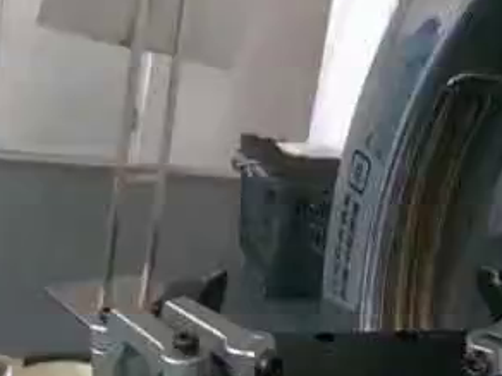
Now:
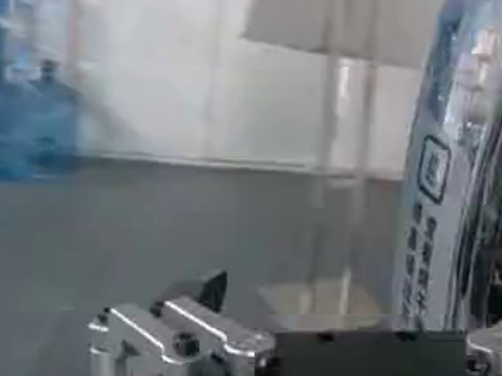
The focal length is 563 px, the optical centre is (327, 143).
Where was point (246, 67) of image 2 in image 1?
[37, 54]
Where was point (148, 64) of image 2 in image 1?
out of view
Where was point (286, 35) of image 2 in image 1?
[85, 24]
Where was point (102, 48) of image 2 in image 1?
out of view
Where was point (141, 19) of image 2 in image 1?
out of view
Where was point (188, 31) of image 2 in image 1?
out of view
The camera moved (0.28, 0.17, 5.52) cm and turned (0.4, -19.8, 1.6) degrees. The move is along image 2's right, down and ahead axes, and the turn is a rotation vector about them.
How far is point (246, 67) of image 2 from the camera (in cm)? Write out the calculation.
In image 1: (37, 54)
Lens distortion: small
Without the rotation = (37, 54) rotated by (-0.4, 19.8, -1.6) degrees = (252, 72)
Disparity in x = 252 - 246 = 6 px, too small to triangulate
Estimated depth ≈ 290.4 cm
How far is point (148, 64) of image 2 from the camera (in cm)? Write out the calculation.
In image 1: out of view, so can't triangulate
Estimated depth ≈ 285.6 cm
